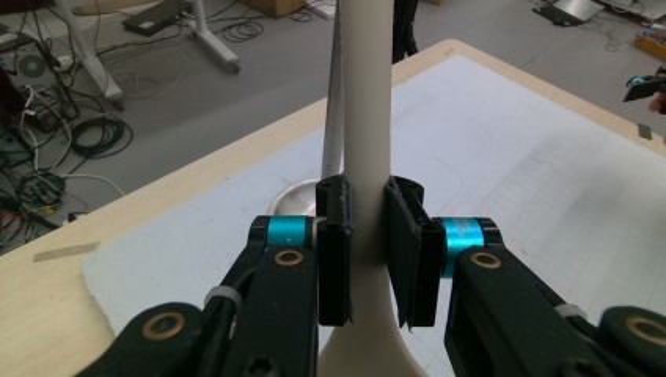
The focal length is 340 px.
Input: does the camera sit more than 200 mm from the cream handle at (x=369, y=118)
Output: no
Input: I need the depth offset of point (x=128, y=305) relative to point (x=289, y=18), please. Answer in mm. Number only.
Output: -1865
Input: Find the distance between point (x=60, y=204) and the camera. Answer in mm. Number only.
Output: 1171
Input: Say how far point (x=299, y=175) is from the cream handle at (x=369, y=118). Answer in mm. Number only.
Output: 399
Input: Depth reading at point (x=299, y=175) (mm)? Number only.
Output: 488
